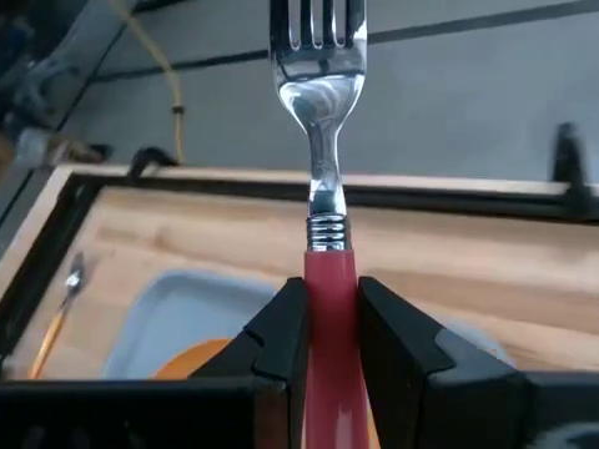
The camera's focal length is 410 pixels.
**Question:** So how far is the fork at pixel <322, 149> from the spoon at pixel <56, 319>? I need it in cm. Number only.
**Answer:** 64.2

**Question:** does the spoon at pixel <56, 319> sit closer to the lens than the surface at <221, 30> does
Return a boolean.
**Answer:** true

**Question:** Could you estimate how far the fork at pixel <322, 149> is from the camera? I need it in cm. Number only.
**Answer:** 10.9

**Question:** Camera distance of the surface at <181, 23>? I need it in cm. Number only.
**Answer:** 280.6

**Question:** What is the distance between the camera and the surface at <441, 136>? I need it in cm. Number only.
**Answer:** 146.0

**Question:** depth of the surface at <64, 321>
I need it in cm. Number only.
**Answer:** 60.1

